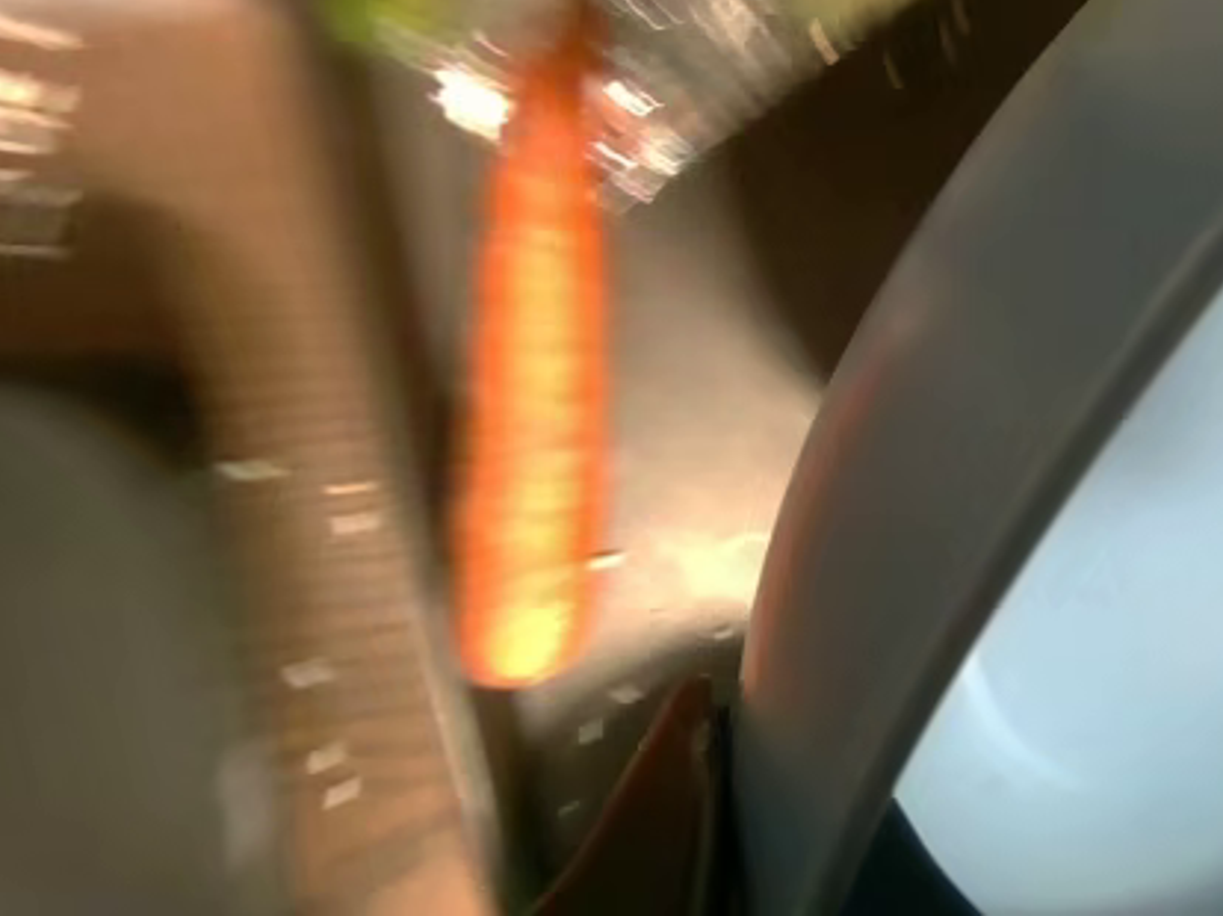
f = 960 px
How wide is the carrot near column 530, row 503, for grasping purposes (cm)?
2.4
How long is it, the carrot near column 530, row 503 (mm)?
125
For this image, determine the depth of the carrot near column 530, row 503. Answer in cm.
18.0
